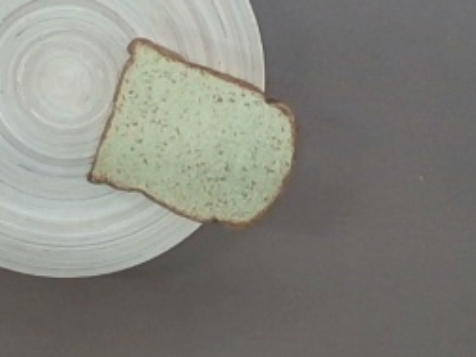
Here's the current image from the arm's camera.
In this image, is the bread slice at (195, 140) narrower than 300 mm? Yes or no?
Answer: Yes.
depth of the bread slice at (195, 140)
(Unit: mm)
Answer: 541
